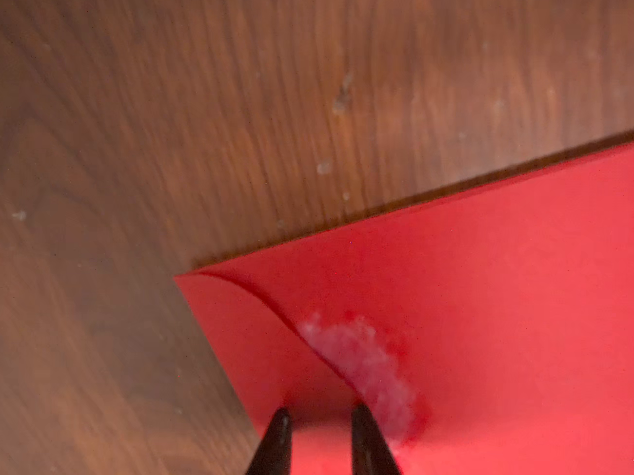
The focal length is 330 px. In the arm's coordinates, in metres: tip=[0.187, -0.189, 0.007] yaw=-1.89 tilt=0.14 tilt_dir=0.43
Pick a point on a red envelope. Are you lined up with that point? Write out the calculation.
Red envelope: pixel (482, 309)
Spot straight below the gripper: (325, 413)
Offset right in the image ≈ 0.037 m
Offset up in the image ≈ 0.038 m
Image right, in the arm's axes = (cos(yaw), sin(yaw)) = (cos(-1.89), sin(-1.89)) = (-0.314, -0.949)
Image up, in the arm's axes = (-sin(yaw), cos(yaw)) = (0.949, -0.314)
Move = offset right · image right + offset up · image up = 0.037 · (-0.314, -0.949) + 0.038 · (0.949, -0.314) = (0.024, -0.047) m
New position = tip + move = (0.187, -0.189) + (0.024, -0.047) = (0.211, -0.236) m
Length of the move = √(0.024² + (-0.047)²) = 0.053 m
Lined up (within 0.02 m)? 0.053 ≥ 0.02, so no
